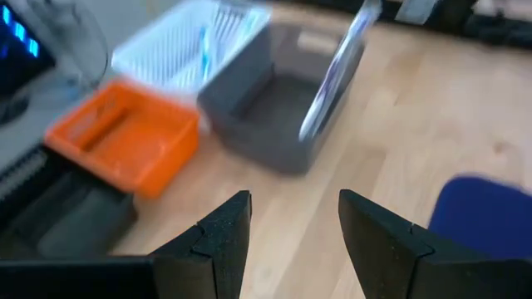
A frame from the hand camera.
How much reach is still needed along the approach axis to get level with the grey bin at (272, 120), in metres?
0.267

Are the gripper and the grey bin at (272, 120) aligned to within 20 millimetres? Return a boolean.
False

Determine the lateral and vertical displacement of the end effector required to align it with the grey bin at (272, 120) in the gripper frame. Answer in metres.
left 0.006, down 0.031

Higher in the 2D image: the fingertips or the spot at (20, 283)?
The fingertips

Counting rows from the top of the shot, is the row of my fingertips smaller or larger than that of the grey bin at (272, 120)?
Larger

